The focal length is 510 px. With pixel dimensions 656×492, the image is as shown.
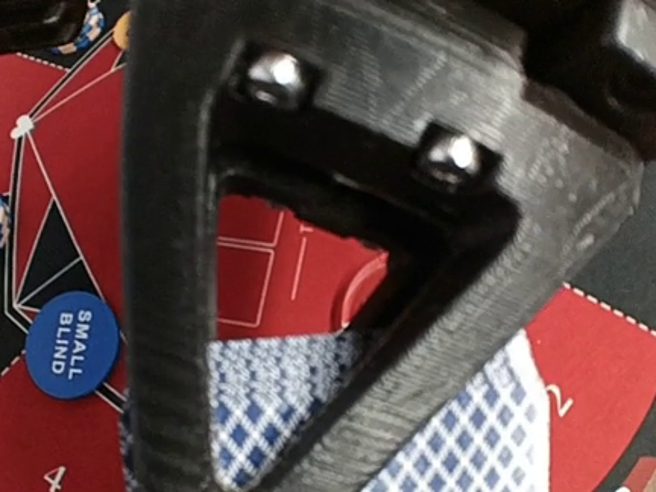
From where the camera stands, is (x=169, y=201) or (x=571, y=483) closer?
(x=169, y=201)

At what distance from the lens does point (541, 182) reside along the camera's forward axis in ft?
0.177

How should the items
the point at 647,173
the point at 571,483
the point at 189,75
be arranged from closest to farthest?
the point at 189,75 < the point at 571,483 < the point at 647,173

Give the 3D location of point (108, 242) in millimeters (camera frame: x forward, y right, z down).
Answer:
(228, -104, -4)

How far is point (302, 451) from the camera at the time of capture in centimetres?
5.9

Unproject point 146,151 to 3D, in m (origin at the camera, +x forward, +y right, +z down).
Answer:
(0.052, -0.019, -0.010)

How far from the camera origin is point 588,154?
0.053 m

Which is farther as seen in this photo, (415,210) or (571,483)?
(571,483)

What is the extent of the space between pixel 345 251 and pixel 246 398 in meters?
0.160

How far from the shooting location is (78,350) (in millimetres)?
202

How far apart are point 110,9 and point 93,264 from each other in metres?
0.187

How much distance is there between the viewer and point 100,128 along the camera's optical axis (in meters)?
0.256

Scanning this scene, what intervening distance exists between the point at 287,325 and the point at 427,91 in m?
0.168

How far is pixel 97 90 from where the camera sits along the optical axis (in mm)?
269

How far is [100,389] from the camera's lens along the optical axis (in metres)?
0.199

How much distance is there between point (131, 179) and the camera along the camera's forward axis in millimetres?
52

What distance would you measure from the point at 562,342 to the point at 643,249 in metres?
0.072

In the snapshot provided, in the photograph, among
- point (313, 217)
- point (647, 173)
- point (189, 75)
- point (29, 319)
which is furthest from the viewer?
point (647, 173)

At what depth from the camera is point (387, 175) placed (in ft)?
0.201

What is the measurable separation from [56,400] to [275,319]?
0.345ft

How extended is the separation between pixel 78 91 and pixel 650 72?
0.297 meters

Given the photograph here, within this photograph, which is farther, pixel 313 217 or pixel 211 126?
pixel 313 217

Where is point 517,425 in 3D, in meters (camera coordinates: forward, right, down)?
(0.070, 0.029, 0.027)
